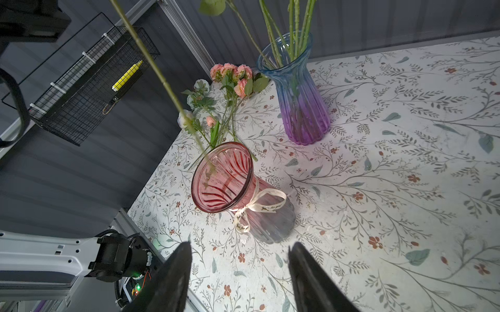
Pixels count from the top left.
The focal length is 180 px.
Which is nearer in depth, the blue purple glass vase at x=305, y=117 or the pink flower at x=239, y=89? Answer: The blue purple glass vase sits closer.
